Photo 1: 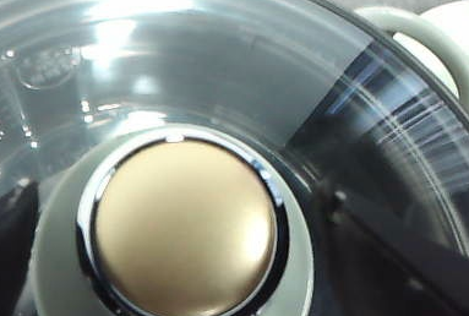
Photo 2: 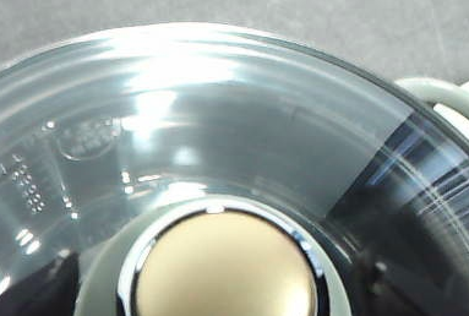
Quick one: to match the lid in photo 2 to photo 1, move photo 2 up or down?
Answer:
up
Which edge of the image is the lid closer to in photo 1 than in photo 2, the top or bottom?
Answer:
top
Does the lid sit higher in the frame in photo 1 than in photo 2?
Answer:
yes
